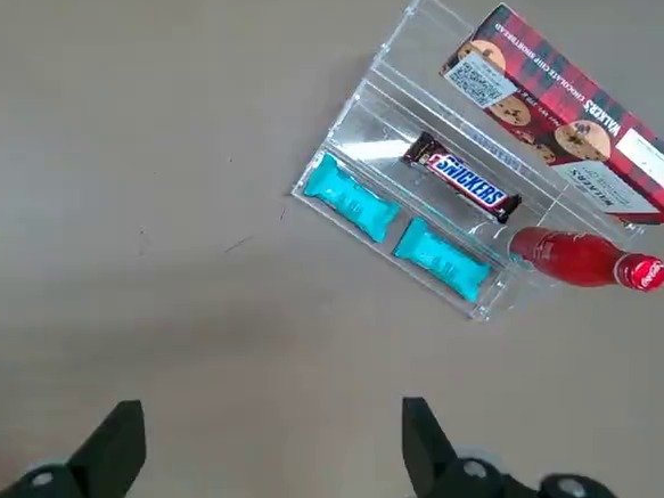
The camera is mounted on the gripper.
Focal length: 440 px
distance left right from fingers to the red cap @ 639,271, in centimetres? Right by 26.9 cm
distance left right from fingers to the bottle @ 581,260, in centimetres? Right by 26.0 cm
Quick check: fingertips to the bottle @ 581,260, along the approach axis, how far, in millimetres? Approx. 242 mm
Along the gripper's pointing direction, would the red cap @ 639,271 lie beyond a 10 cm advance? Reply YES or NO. YES
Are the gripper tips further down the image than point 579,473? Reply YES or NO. NO
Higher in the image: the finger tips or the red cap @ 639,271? The red cap @ 639,271
